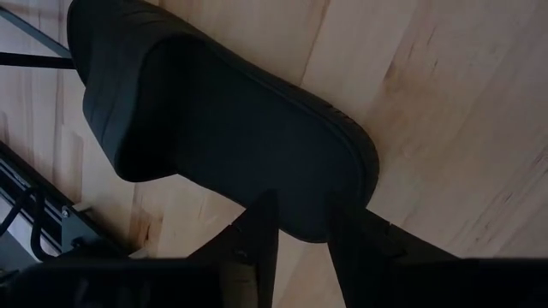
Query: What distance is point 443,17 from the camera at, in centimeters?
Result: Somewhere near 13.8 cm.
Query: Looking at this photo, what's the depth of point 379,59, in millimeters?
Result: That's 155 mm.
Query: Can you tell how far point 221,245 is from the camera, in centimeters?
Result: Approximately 6.3 cm.
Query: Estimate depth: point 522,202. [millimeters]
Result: Somewhere near 139 mm.
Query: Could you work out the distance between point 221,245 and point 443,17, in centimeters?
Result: I'd say 15.2 cm.
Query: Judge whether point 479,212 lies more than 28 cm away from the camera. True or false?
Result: False
